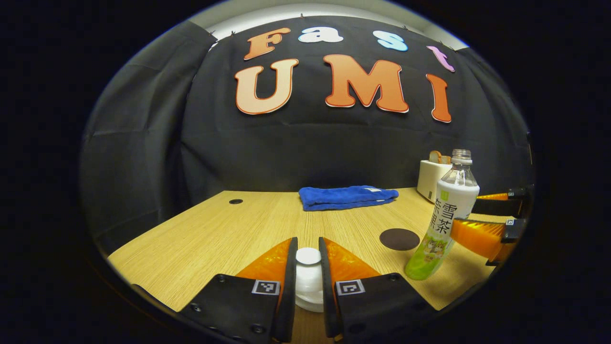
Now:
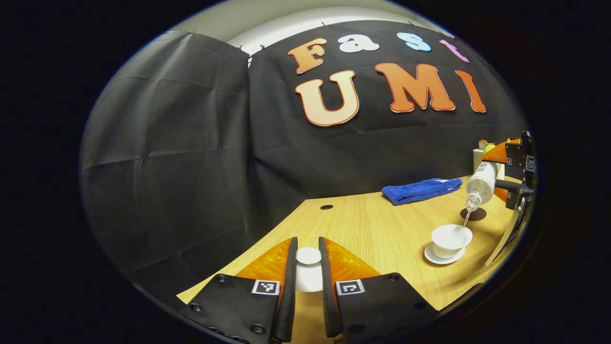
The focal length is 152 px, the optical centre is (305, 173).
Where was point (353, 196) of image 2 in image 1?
[270, 193]
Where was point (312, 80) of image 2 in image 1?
[254, 67]
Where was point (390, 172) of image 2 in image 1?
[312, 172]
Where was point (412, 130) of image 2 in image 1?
[347, 128]
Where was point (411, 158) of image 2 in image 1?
[340, 160]
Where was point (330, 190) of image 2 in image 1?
[247, 184]
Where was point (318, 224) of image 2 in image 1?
[213, 219]
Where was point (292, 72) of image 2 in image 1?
[241, 58]
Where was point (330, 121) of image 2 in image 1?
[256, 109]
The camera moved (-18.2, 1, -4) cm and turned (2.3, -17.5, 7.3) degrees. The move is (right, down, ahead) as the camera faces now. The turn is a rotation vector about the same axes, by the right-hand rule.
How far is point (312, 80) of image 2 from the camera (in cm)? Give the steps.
In image 1: (254, 67)
Lens distortion: too large to triangulate
Estimated depth ≈ 66.8 cm
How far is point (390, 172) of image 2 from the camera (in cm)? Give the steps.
In image 1: (312, 172)
Lens distortion: too large to triangulate
Estimated depth ≈ 65.0 cm
